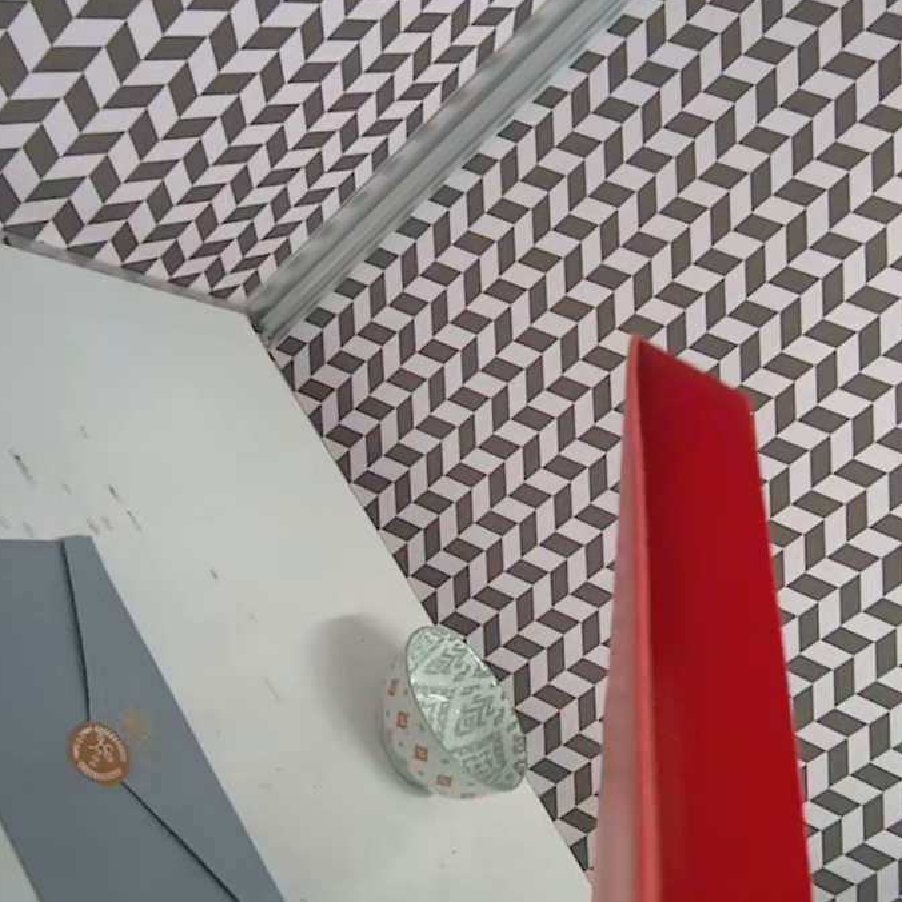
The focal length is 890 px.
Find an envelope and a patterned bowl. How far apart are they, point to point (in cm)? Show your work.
Envelope: at (159, 893), depth: about 40.2 cm
Patterned bowl: at (487, 742), depth: about 62.3 cm
Offset across the image: about 13.0 cm
Depth offset = 62.3 - 40.2 = 22.1 cm
Distance = sqrt(offset across the image^2 + depth offset^2) = sqrt(13.0^2 + 22.1^2) = 25.6 cm
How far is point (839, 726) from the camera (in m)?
0.735
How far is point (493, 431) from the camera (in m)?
0.794
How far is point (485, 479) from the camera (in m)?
0.799
